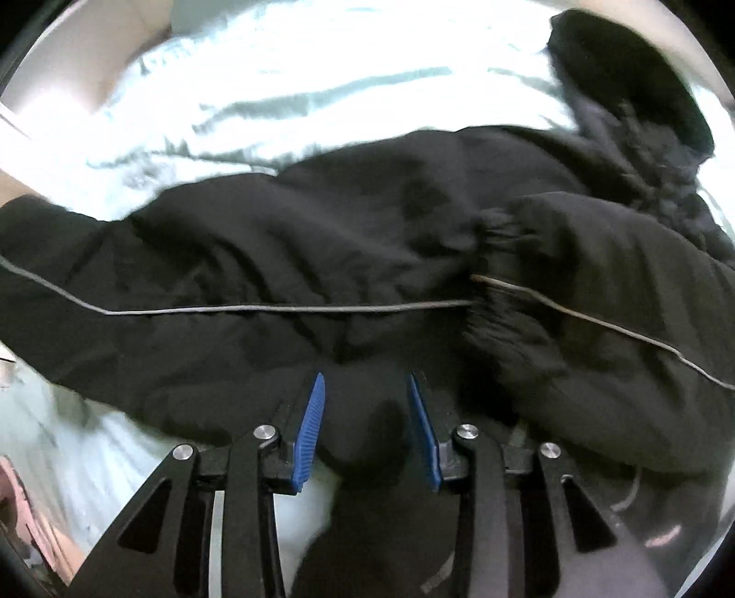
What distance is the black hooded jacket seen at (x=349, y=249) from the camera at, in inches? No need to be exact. 7
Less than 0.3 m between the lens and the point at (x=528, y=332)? Yes.
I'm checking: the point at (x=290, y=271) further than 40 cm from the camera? No.
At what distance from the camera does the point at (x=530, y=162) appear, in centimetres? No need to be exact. 17
